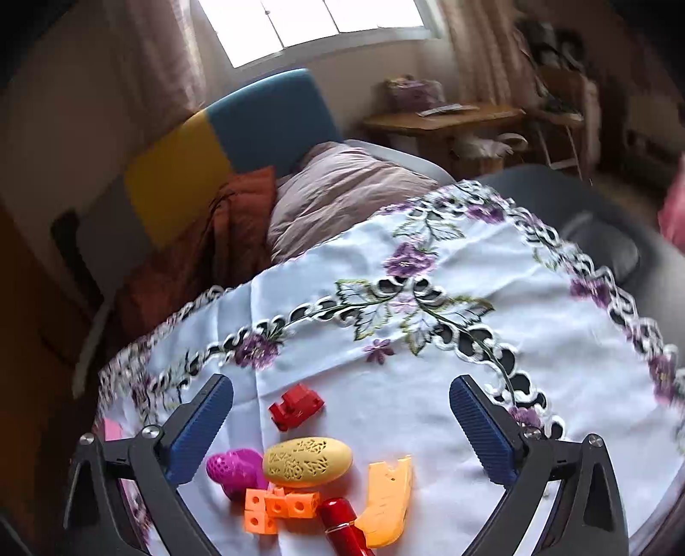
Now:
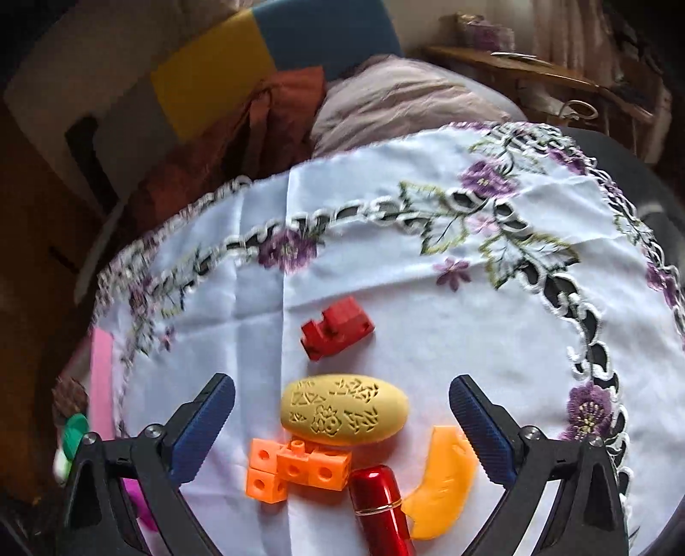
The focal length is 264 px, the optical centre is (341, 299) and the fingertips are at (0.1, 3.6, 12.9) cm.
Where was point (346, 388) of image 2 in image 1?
[304, 446]
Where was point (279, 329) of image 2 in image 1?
[257, 412]
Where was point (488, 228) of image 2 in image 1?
[407, 306]
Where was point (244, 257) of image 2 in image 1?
[224, 359]
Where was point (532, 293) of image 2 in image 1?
[447, 350]
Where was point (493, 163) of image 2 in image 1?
[415, 241]
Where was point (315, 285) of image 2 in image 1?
[279, 377]
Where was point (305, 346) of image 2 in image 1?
[275, 422]
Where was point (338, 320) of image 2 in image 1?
[293, 399]
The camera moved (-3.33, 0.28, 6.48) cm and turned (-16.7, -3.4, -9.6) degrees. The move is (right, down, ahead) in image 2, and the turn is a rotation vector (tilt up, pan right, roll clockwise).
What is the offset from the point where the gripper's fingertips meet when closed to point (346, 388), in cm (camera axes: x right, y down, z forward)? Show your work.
Same point in image 1: (304, 446)
Lens distortion: too large to triangulate
Depth by eye ~ 13.7 cm
Right of the camera ~ 0.3 cm
Down from the camera ~ 4.8 cm
From the fingertips = (right, down, depth) - fingertips = (0.3, 4.8, 13.7) - (0.1, 3.6, 12.9) = (0.2, 1.2, 0.8) cm
Between the fingers? maybe
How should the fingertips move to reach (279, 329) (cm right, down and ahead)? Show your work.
Same point in image 1: (257, 412)
Lens distortion: too large to triangulate
Depth by eye ~ 19.2 cm
Right of the camera = (x - centre x) * depth / focal length = (279 - 341) * 19.2 / 264 = -4.5 cm
Down from the camera = (y - centre y) * depth / focal length = (329 - 299) * 19.2 / 264 = 2.2 cm
From the fingertips = (right, down, depth) - fingertips = (-4.5, 2.2, 19.2) - (0.1, 3.6, 12.9) = (-4.6, -1.4, 6.3) cm
Between the fingers? no
